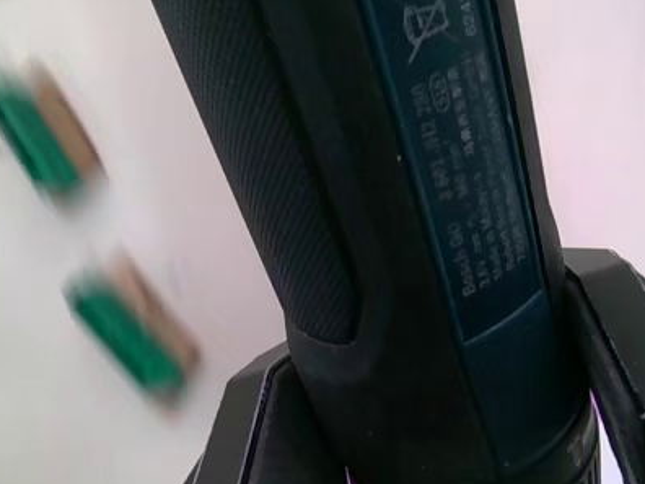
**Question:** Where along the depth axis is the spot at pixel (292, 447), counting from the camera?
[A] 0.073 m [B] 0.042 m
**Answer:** [A]

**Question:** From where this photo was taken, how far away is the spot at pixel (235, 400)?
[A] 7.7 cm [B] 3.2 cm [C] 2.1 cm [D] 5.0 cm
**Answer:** [A]

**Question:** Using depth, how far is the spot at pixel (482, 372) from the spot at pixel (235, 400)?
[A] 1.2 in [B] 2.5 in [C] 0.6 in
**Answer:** [A]

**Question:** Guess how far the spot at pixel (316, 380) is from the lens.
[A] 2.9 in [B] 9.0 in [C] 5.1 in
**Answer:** [A]

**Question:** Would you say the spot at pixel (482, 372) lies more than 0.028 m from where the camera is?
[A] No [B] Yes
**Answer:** [B]

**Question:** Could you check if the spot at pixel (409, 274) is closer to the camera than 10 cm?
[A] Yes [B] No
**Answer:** [A]

